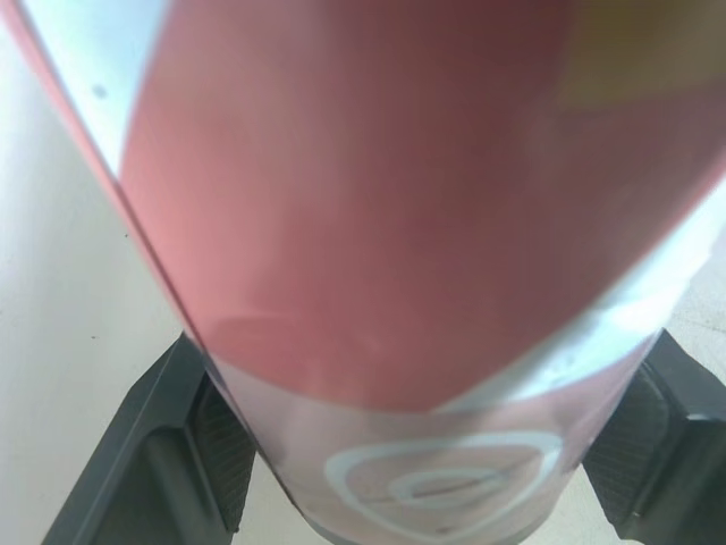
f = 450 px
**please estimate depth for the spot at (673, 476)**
6 centimetres

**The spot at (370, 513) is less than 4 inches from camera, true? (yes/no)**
yes

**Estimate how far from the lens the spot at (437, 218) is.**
5 centimetres

